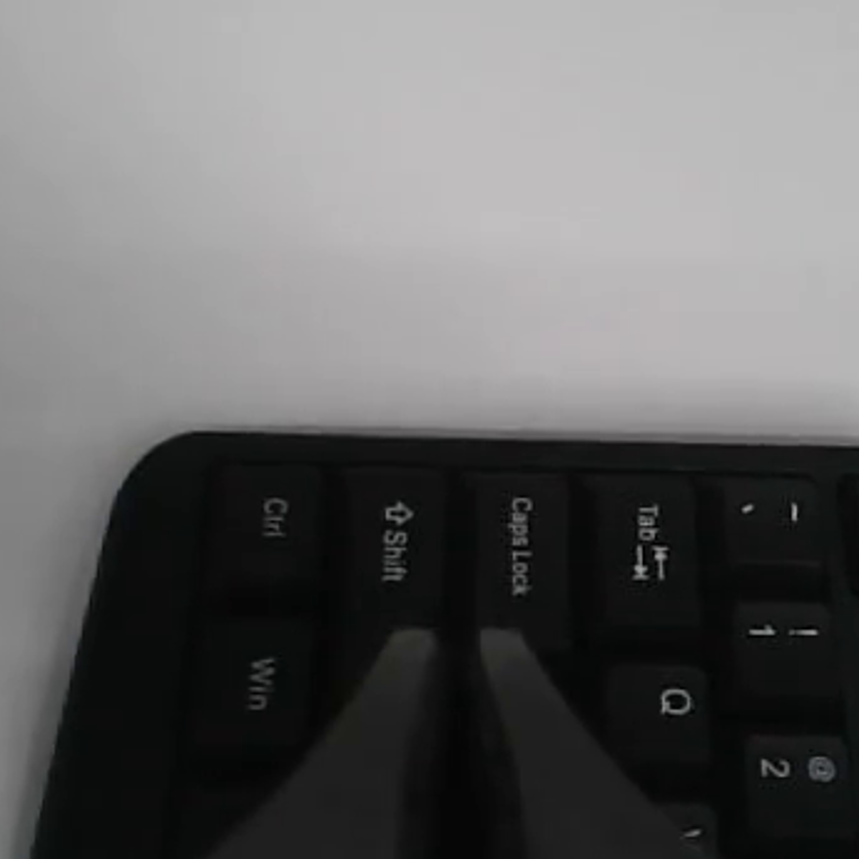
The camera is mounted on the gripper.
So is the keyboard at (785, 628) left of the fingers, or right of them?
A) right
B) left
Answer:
A)
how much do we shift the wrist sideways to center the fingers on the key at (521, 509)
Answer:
1.2 centimetres right
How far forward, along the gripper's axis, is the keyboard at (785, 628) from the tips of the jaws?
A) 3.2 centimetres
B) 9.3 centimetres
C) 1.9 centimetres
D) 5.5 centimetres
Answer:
D)
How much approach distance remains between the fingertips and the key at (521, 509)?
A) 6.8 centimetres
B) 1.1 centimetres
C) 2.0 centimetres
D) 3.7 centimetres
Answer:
A)
